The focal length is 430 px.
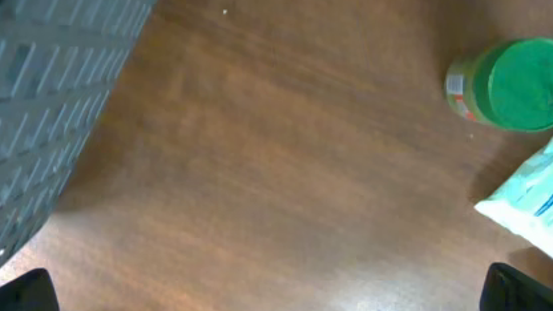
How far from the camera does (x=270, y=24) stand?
372 millimetres

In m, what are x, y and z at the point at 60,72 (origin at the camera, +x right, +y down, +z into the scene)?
(-0.114, -0.044, 0.224)

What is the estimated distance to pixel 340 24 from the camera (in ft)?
1.222

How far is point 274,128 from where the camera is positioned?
1.274 ft

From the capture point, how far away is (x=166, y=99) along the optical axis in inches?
15.08

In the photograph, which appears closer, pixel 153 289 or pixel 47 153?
pixel 47 153

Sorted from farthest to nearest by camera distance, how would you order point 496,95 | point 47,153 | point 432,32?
point 432,32, point 496,95, point 47,153

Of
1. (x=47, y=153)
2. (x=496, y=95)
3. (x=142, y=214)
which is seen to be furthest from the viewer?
(x=142, y=214)

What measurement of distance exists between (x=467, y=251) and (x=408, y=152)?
4.43 inches

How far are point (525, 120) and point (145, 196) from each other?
1.043 ft

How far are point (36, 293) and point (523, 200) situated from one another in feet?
1.254

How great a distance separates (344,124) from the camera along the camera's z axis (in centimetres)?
38.8

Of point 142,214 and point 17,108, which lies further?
point 142,214

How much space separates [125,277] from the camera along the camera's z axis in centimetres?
41.4

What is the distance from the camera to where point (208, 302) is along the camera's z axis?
41.9cm

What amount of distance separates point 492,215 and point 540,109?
0.395ft

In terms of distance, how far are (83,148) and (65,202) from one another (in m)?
0.056

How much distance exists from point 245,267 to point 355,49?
0.738 ft

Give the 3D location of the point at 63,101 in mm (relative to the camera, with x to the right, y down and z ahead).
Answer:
(-128, -32, 256)

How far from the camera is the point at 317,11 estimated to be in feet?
1.215

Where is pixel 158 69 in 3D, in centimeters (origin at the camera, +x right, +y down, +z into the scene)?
(-10.4, -7.6, 37.8)

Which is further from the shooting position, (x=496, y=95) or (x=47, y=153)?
(x=496, y=95)

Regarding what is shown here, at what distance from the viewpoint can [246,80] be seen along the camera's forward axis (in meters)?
0.381
